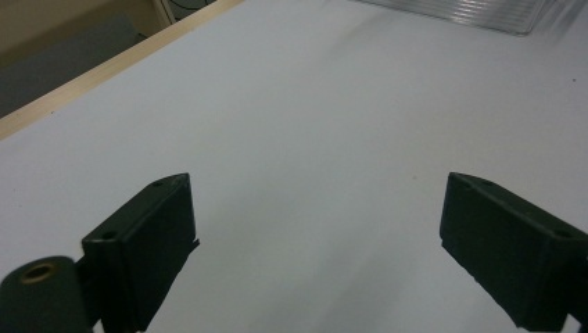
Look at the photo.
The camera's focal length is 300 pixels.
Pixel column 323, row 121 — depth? Around 27.0 cm.
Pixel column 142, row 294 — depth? Around 6.7 cm.
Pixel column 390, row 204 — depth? Around 20.9 cm.
